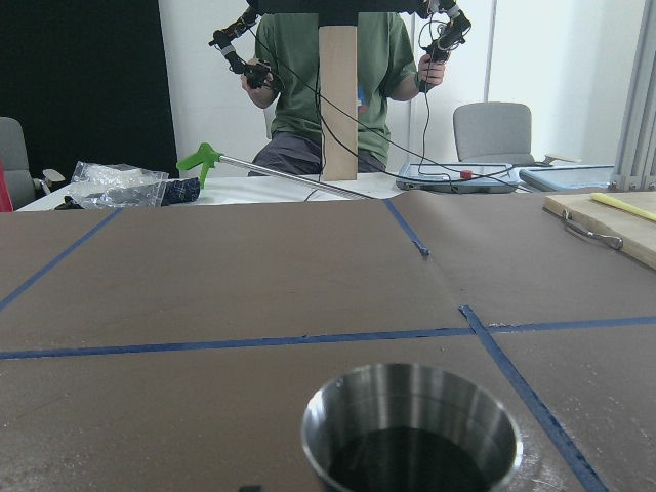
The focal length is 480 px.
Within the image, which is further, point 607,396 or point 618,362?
point 618,362

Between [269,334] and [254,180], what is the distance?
1.020 meters

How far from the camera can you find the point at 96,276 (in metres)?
0.481

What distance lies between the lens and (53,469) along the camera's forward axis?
0.246 metres

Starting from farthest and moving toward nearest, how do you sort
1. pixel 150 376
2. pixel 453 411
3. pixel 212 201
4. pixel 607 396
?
pixel 212 201, pixel 150 376, pixel 607 396, pixel 453 411

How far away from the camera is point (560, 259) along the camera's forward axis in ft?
1.623

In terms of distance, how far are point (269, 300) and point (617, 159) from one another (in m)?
0.625

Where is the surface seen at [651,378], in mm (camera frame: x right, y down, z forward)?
(208, 84, 305)

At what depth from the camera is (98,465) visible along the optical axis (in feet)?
0.814

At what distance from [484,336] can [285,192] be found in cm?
91.7

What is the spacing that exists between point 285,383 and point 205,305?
13.7 cm

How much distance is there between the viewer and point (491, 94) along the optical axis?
2604 mm

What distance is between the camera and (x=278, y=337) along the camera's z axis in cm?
36.4

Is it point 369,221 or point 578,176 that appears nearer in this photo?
point 369,221

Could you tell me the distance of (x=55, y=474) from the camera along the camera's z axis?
244 mm

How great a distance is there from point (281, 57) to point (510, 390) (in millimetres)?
1510

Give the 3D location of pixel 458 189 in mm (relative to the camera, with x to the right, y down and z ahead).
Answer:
(318, -146, 1166)

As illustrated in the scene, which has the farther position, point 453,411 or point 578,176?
point 578,176

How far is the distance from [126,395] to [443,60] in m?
1.364

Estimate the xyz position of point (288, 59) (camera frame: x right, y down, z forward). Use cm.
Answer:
(-13.3, -62.7, 158.3)

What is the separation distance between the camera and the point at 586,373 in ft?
1.025

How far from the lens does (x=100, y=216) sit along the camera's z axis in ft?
2.242

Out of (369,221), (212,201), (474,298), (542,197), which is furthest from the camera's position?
(212,201)
